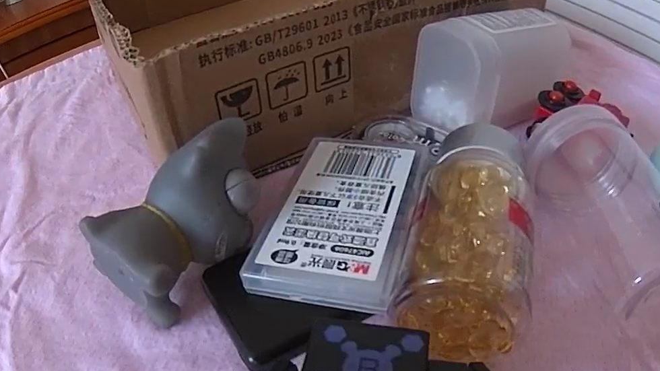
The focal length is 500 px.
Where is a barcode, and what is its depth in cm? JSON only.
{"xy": [362, 161], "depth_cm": 21.5}
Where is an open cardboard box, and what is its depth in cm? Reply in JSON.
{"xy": [321, 24], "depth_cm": 20.5}
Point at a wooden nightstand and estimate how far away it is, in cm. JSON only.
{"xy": [25, 31], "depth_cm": 64.8}
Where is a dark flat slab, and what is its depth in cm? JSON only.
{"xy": [267, 320], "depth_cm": 17.4}
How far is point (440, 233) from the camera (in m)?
0.179
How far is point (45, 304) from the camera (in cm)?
18.4
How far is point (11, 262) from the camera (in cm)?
19.7
